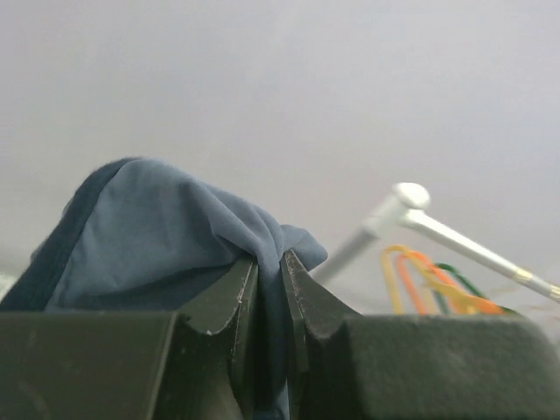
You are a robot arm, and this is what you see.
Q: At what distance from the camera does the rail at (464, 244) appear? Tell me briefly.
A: Depth: 40.7 cm.
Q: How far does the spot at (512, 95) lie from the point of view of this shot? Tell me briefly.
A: It's about 52.3 cm away.
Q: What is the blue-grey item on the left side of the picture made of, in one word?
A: Fabric
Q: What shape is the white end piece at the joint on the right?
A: Rounded, like a knob
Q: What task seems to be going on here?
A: Handling a piece of cloth, perhaps to hang it
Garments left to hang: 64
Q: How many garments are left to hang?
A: 64 garments
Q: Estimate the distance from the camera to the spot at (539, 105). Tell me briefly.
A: Approximately 53.6 cm.
